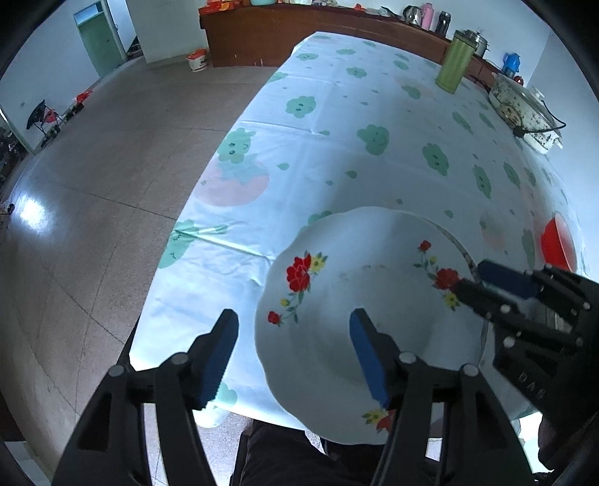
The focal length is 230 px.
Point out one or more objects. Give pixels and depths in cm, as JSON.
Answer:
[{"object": "plate", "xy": [340, 286], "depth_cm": 17.7}, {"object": "table", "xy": [374, 112], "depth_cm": 29.0}]

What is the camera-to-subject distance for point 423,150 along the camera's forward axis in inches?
10.34

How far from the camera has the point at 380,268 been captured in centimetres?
17.8

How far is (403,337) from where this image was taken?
16.7cm

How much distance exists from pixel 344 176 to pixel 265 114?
0.156 meters

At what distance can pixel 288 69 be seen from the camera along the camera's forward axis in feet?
1.128

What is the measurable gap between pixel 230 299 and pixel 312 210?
0.115 m

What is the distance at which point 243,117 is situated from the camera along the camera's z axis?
0.283 m

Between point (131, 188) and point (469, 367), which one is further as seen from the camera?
point (131, 188)

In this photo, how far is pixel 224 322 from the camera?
0.096 m

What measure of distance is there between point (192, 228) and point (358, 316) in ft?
0.615

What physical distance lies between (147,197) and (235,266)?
140.0 cm

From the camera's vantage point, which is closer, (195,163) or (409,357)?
(409,357)

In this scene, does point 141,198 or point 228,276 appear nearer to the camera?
point 228,276

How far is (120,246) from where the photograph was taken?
43.73 inches

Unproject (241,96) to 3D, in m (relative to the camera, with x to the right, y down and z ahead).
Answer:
(-0.444, -1.367, 1.577)

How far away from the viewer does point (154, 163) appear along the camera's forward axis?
1326mm

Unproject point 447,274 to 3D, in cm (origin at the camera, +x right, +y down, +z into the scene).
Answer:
(12.6, 1.5, 15.7)
